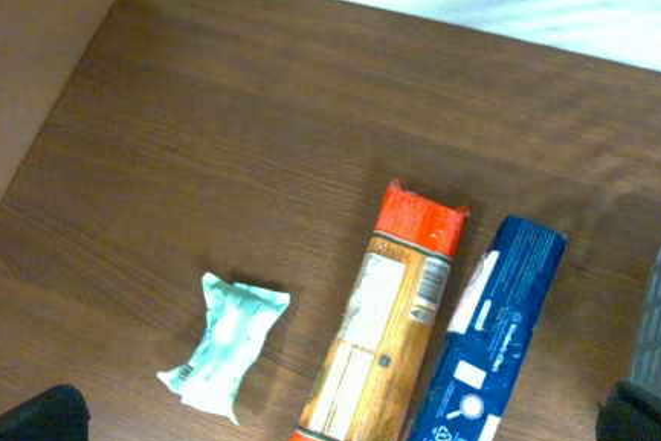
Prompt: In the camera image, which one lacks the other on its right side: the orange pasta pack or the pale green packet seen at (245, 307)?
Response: the orange pasta pack

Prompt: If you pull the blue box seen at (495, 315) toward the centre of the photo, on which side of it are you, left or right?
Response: left

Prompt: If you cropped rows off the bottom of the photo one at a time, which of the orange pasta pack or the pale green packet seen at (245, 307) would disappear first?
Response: the orange pasta pack

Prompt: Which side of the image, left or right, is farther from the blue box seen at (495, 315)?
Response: left

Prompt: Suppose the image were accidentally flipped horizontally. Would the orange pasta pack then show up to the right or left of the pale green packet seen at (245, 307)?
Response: left

